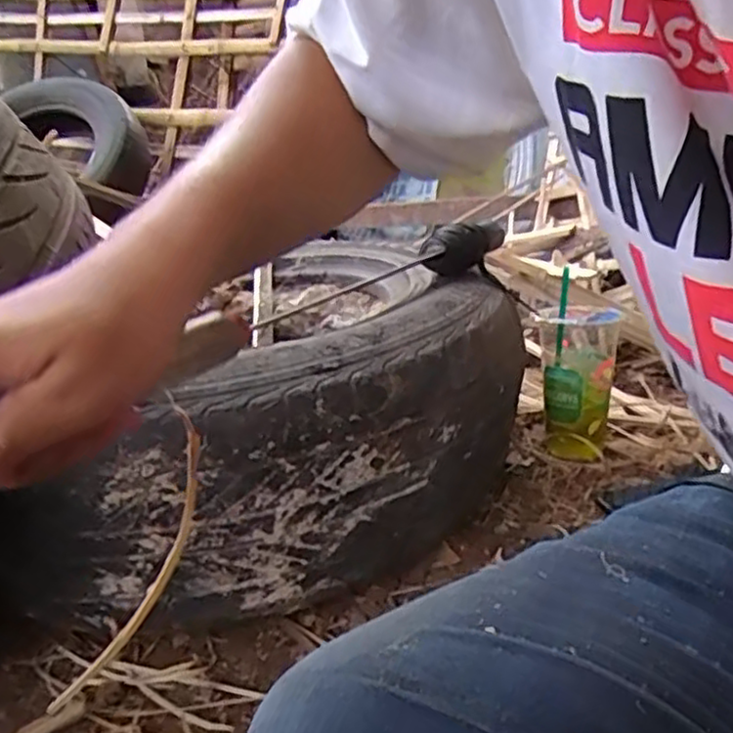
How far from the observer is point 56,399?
0.770ft

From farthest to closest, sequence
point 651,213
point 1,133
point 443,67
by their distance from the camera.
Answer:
point 1,133, point 443,67, point 651,213

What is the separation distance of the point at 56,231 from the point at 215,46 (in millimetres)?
2376

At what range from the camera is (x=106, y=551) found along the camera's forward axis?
0.470 meters

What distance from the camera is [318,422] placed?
469mm

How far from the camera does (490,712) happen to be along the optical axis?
10.16 inches

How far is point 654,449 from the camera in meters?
0.748

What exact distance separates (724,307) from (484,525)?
46.1cm

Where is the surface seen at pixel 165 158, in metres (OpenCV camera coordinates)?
(-0.720, -0.744, 2.556)

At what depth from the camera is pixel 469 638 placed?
0.941 ft

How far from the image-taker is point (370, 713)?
0.260 metres

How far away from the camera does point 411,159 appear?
1.300 ft

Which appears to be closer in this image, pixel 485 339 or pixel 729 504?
pixel 729 504

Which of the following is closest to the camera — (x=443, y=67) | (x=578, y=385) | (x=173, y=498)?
(x=443, y=67)

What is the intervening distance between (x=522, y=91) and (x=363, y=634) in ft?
0.855

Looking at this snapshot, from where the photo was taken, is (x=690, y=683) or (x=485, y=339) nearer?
(x=690, y=683)

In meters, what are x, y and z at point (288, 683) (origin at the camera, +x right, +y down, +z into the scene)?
(-0.032, 0.131, 0.295)

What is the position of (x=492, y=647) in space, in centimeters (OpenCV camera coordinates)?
(5.0, 11.1, 28.1)

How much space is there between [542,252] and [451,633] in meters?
0.981

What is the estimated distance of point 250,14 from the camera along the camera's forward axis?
100.87 inches

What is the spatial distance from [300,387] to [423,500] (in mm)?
134

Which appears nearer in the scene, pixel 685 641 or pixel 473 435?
pixel 685 641

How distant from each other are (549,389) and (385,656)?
1.733 ft
